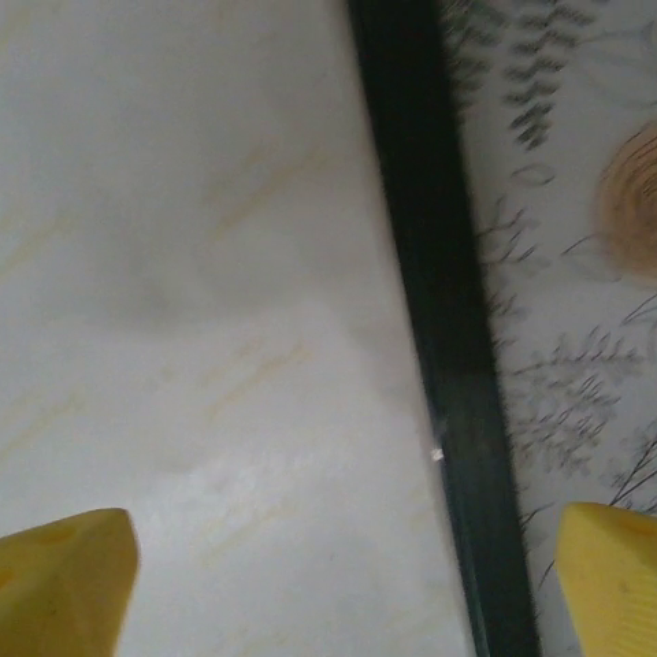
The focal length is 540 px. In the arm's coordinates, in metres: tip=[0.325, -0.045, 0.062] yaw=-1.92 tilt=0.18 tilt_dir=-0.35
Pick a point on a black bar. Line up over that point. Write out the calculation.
Black bar: pixel (398, 41)
Spot straight below the gripper: (344, 414)
Offset right in the image ~ 0.012 m
Offset up in the image ~ 0.089 m
Image right, in the arm's axes = (cos(yaw), sin(yaw)) = (cos(-1.92), sin(-1.92)) = (-0.342, -0.940)
Image up, in the arm's axes = (-sin(yaw), cos(yaw)) = (0.940, -0.342)
Move = offset right * image right + offset up * image up = 0.012 * (-0.342, -0.940) + 0.089 * (0.940, -0.342) = (0.080, -0.042) m
Goal = tip + move = (0.325, -0.045) + (0.080, -0.042) = (0.405, -0.087) m
Length of the move = sqrt(0.080**2 + (-0.042)**2) = 0.090 m
Already lined up (within 0.02 m)? 0.090 >= 0.02, so no
